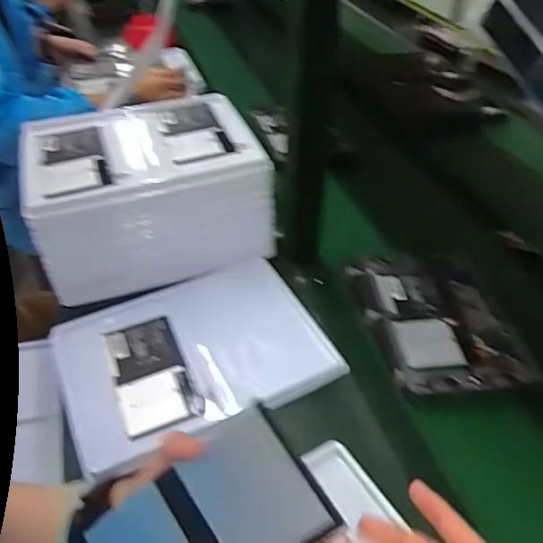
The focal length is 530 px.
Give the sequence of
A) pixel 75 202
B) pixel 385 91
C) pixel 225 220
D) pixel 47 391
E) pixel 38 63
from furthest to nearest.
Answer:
pixel 385 91
pixel 38 63
pixel 47 391
pixel 225 220
pixel 75 202

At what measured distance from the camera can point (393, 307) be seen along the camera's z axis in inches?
28.74

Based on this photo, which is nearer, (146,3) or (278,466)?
(278,466)

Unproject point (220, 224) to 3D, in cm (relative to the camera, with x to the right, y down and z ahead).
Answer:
(-7.4, -6.8, 76.5)

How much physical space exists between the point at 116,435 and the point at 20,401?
0.885ft

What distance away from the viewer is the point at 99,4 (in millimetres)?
1989

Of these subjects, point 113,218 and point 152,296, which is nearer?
point 113,218

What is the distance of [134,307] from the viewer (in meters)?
0.77

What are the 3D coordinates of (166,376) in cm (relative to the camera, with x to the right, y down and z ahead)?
(-13.3, 13.3, 66.6)

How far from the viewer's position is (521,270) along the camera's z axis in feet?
2.53

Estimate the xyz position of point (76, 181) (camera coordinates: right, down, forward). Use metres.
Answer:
(-0.268, -0.124, 0.723)

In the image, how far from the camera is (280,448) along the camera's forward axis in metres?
0.32

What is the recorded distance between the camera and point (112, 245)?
2.410 ft

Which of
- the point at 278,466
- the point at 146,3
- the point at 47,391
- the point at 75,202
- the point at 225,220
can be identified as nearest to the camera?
the point at 278,466

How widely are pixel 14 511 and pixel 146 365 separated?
26.4 centimetres

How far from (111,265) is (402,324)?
0.41 m

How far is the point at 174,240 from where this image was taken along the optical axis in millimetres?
758

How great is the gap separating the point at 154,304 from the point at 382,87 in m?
1.25

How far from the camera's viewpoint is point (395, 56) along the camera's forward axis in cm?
160.3

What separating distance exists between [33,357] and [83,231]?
0.39m

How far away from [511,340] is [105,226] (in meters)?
0.56

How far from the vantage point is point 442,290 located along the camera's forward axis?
74.5 centimetres
